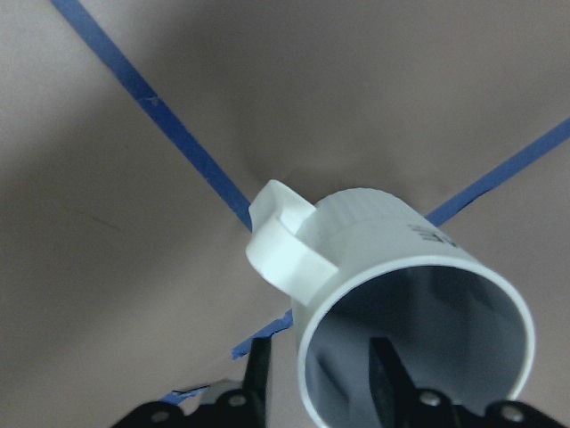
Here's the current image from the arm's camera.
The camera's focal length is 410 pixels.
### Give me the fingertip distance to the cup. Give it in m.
About 0.051 m from the cup.

